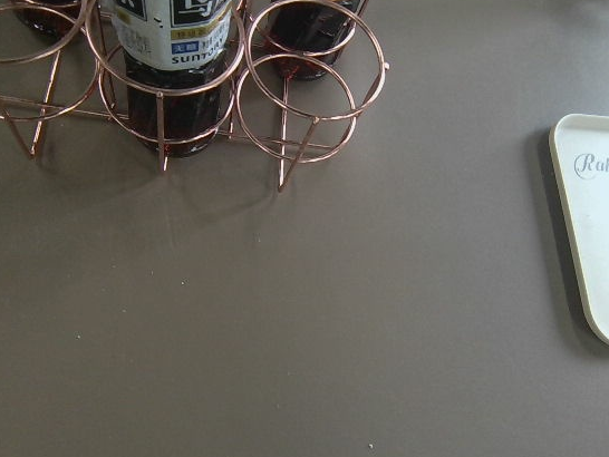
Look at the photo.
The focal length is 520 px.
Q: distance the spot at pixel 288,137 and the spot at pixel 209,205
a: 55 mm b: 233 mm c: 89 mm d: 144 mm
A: c
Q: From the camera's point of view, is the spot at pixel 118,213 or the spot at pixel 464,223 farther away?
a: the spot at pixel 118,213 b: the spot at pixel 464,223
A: b
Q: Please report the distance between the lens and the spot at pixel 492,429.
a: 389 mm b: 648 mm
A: a
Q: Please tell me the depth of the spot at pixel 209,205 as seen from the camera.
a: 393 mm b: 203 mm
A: a
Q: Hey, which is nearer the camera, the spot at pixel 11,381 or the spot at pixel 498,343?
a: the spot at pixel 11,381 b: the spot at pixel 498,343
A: a
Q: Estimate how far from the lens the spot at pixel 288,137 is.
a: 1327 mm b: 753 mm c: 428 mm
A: c
